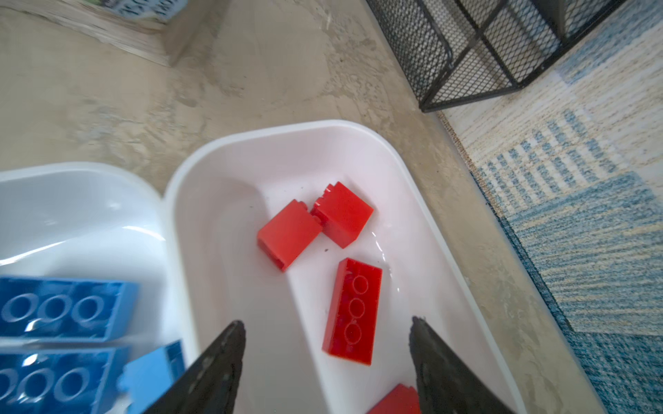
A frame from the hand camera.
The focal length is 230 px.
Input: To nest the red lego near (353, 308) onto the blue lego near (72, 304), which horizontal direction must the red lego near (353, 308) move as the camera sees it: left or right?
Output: left
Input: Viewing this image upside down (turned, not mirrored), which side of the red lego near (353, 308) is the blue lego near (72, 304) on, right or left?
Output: right
